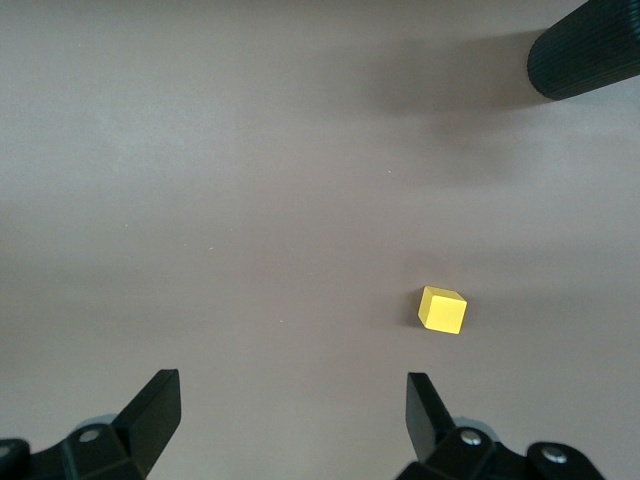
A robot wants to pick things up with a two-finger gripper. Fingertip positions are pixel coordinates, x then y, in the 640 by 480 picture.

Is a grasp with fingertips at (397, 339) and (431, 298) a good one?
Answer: No

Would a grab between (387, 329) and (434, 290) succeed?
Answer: No

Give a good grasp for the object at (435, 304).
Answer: [[410, 319], [467, 294]]

